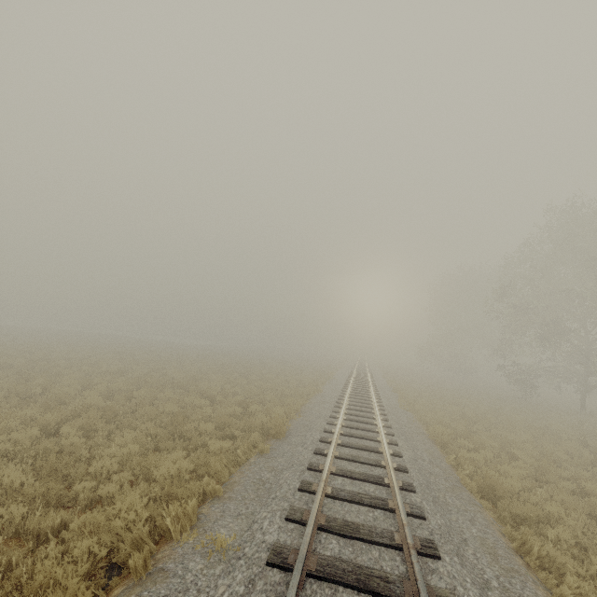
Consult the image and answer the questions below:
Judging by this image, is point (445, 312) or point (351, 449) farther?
point (445, 312)

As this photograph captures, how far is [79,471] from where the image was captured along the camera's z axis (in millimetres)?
6500

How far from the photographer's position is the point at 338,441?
9359 mm

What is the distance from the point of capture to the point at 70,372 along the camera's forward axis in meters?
16.4

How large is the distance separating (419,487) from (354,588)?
3.87 meters

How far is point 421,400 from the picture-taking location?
21.3 m

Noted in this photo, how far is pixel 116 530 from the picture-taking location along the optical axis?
4.88 metres

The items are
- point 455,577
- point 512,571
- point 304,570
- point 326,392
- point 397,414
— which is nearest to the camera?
point 304,570

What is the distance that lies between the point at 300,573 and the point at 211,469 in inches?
161

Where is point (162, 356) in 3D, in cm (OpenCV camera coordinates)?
(-1289, 554, 2836)

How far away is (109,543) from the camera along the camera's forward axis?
472cm

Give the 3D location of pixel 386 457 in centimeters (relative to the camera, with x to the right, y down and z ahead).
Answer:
(249, 449, 843)

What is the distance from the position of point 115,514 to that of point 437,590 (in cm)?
509

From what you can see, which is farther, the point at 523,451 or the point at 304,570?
the point at 523,451

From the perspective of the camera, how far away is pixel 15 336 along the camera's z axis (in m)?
31.5

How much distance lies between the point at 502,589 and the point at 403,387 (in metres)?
22.9

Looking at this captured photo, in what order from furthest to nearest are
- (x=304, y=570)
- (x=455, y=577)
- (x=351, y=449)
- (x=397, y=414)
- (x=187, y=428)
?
(x=397, y=414) > (x=187, y=428) > (x=351, y=449) > (x=455, y=577) > (x=304, y=570)

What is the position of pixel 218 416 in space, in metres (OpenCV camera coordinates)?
(-3.11, 4.60, 11.64)

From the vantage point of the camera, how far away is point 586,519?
23.5ft

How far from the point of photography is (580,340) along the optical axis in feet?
84.1
